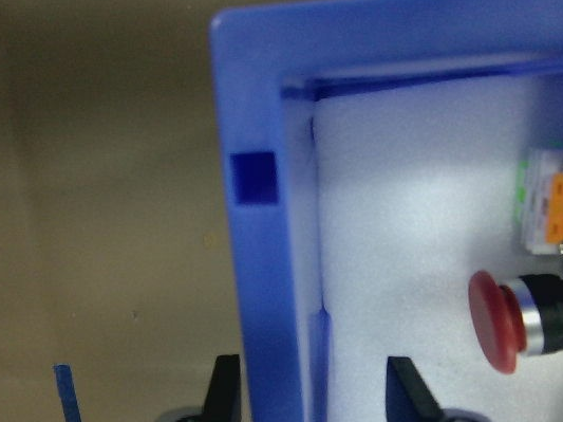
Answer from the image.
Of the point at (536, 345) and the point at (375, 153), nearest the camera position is the point at (536, 345).
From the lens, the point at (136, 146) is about 0.235 meters away.
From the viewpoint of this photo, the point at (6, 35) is 0.230 meters away.
